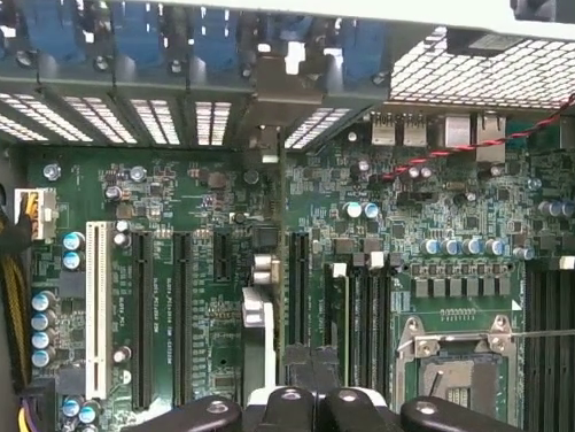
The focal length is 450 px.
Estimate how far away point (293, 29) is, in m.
0.128
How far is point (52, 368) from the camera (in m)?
0.228
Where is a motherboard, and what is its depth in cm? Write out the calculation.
Position in the image: (184, 264)
Opposite edges: (33, 298), (524, 268)
Size in pixels = sqrt((524 - 33)^2 + (298 - 268)^2) = 492 px
Physical size ≈ 27.5 cm
Distance from the camera = focal length * physical size / size in pixels = 450 * 27.5 / 492 = 25.2 cm
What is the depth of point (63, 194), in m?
0.230
